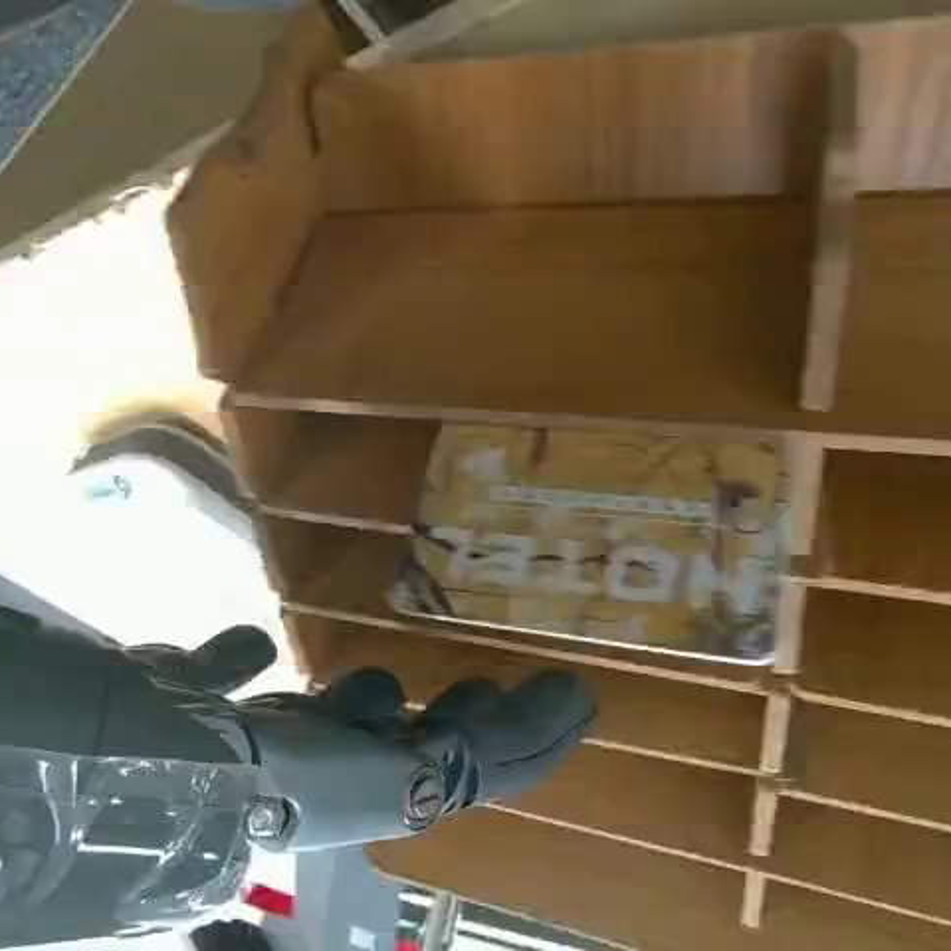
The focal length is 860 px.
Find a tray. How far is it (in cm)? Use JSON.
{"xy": [569, 298], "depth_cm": 15.2}
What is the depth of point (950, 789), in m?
0.161
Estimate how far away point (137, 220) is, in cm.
25.2
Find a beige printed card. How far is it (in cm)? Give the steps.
Pixel: (599, 541)
Edges: (420, 501), (785, 552)
Size in pixels = sqrt((785 - 420)**2 + (552 - 501)**2) = 369 px
Real size ~ 5.3 cm
Distance = focal length * real size / size in pixels = 860 * 5.3 / 369 = 12.4 cm
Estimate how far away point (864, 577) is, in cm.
13.3
